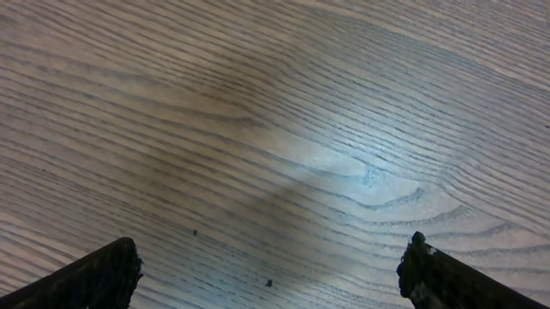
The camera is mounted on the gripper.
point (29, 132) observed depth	18.1 cm.
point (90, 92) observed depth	18.2 cm.
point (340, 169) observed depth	18.2 cm.
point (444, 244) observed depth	18.2 cm.
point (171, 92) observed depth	18.2 cm.
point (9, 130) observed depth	18.1 cm.
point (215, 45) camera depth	18.3 cm.
